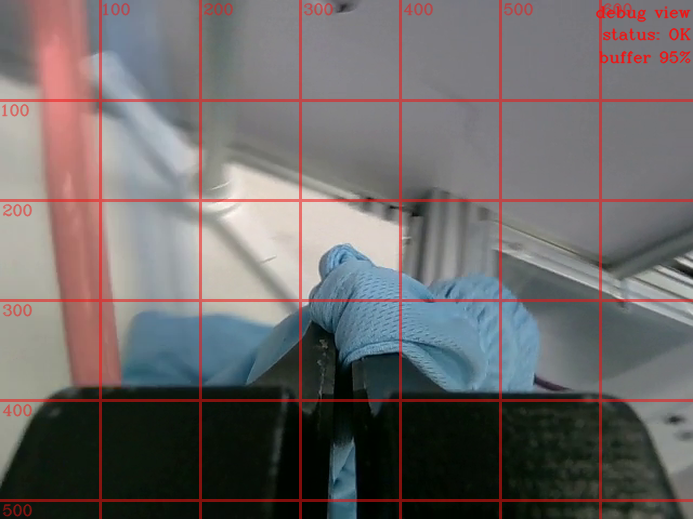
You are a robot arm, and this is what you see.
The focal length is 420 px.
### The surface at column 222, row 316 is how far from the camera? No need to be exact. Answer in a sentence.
The surface at column 222, row 316 lies at roughly 37 cm from the camera.

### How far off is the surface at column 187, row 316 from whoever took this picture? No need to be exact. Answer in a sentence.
From where the picture was taken, the surface at column 187, row 316 is about 37 cm away.

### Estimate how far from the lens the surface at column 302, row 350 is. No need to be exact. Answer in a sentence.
The camera is separated from the surface at column 302, row 350 by 10 cm.

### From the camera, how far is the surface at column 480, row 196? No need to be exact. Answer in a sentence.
Along the camera's viewing axis, the surface at column 480, row 196 is 54 cm out.

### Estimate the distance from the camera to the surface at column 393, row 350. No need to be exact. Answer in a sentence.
The depth of the surface at column 393, row 350 is 10 cm.

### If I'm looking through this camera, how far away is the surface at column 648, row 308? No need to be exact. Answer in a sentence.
The surface at column 648, row 308 appears at a camera distance of 58 cm.

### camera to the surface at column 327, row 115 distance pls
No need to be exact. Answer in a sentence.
Relative to the camera, the surface at column 327, row 115 sits at a depth of 46 cm.

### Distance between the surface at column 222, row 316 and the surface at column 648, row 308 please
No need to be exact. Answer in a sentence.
The straight-line distance between the surface at column 222, row 316 and the surface at column 648, row 308 is 58 cm.

